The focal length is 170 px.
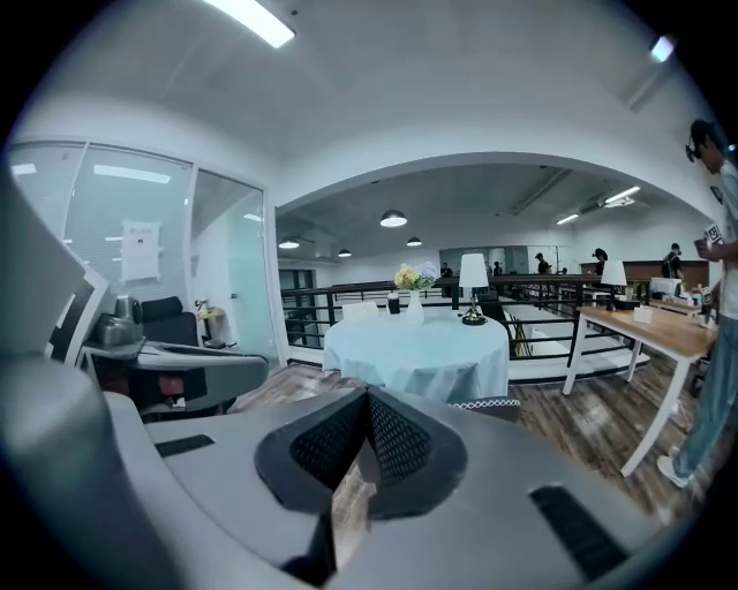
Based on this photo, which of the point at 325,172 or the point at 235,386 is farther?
the point at 325,172

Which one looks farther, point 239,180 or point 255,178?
point 255,178

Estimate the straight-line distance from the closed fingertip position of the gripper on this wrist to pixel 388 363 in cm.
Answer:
47.4

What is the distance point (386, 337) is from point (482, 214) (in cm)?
584.7

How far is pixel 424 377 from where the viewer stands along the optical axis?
50.5 cm

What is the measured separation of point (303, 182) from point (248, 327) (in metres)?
2.099

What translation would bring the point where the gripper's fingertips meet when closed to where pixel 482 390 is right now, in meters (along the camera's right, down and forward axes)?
(0.414, 0.272, 0.415)

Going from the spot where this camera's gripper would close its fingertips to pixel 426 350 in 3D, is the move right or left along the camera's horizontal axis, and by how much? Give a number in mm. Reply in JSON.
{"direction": "right", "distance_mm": 216}

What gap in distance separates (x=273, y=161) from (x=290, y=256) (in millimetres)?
3014

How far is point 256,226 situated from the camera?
1.888 m

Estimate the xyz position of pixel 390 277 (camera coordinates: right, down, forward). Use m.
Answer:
(0.686, -0.735, 5.628)

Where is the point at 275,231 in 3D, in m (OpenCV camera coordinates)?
(-1.200, -0.876, 1.981)

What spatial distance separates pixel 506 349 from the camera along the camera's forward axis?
60.9cm

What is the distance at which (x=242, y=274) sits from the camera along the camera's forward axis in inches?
82.32

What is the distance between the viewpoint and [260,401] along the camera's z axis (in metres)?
1.378

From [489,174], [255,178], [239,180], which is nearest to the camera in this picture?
[239,180]

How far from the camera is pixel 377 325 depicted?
99.8 cm

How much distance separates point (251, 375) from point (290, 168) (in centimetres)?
274.2

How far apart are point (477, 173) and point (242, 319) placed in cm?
529.1

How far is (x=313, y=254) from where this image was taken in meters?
4.942

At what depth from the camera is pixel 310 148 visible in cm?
176.1

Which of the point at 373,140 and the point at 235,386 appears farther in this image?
the point at 373,140

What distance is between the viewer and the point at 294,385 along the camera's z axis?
1666mm

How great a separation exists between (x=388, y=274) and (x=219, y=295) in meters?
4.559

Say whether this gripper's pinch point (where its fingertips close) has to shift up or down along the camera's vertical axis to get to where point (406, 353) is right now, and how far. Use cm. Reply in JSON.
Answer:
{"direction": "down", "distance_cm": 14.2}

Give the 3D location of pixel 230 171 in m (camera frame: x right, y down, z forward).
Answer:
(-1.463, -1.354, 1.288)

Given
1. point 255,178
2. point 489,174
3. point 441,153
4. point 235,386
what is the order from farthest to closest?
point 489,174 > point 255,178 > point 441,153 > point 235,386
